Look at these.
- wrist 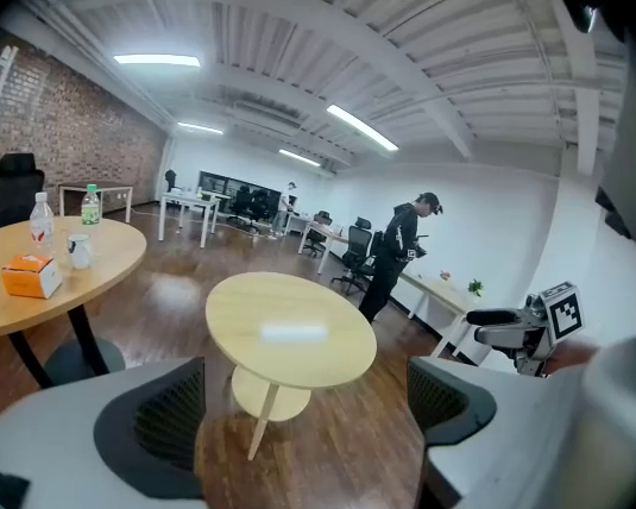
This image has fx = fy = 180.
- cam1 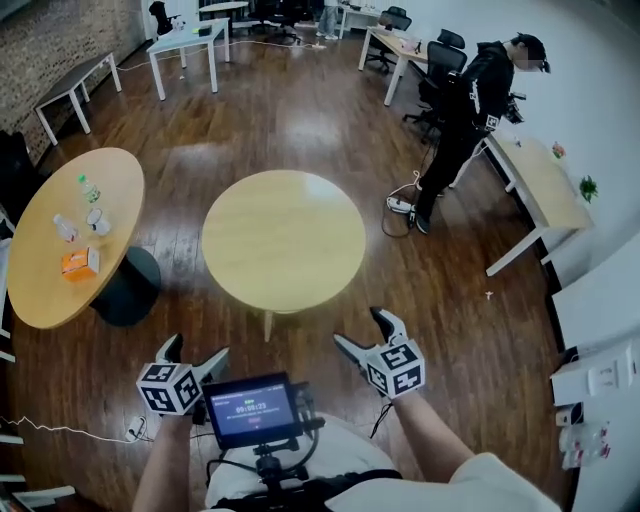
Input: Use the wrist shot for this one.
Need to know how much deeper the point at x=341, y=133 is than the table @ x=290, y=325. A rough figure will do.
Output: Depth difference is 3.3m.
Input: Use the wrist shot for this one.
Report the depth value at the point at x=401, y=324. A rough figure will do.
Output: The depth is 2.4m.
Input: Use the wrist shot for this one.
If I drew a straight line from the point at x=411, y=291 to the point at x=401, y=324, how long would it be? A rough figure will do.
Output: 0.7m or so.
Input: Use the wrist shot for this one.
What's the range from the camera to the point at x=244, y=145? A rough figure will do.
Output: It's roughly 5.0m from the lens.
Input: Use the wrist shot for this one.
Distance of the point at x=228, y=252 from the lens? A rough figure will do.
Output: Looks like 2.9m.
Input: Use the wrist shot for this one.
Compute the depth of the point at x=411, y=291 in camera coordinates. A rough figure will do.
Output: The camera is 2.8m from the point at x=411, y=291.
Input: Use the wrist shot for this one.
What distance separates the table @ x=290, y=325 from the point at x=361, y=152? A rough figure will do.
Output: My estimate is 5.2m.
